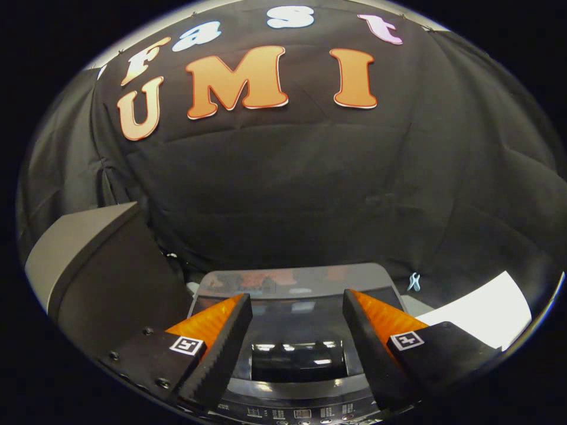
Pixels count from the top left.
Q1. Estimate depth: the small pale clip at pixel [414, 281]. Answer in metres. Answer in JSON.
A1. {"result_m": 0.906}

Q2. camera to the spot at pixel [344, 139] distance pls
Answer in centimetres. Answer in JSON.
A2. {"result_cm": 60.4}

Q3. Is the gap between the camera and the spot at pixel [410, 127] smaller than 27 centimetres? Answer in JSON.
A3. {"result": false}

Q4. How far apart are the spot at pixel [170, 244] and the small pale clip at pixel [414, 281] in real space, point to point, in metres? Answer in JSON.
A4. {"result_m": 1.563}

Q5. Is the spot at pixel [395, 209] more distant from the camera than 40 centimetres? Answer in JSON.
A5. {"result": true}

